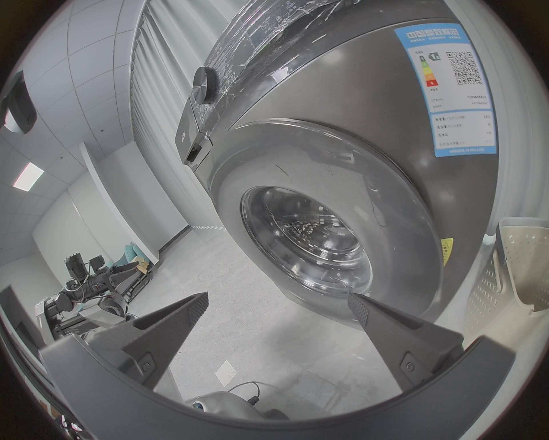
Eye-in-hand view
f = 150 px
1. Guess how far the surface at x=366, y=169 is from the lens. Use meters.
Somewhere near 0.137 m.
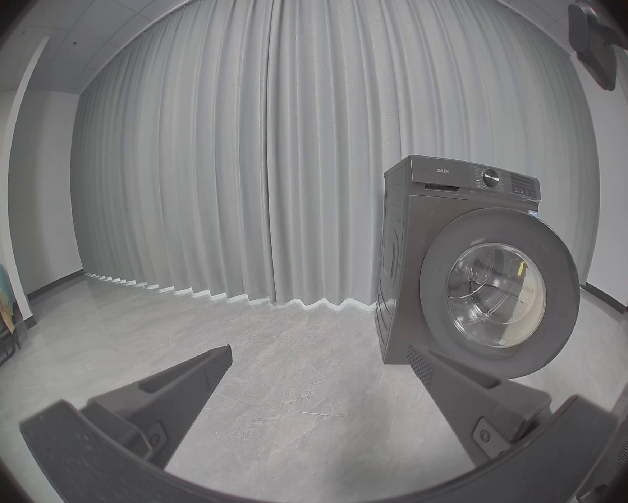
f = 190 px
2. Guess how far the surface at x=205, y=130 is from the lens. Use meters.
Somewhere near 0.997 m.
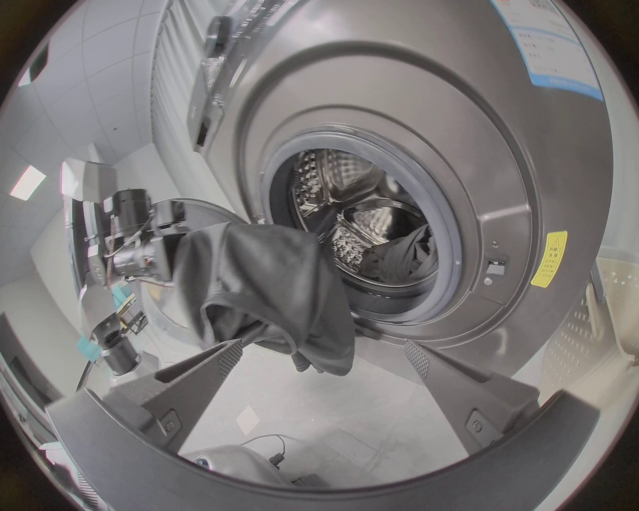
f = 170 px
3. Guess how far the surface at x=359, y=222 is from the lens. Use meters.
Somewhere near 0.575 m.
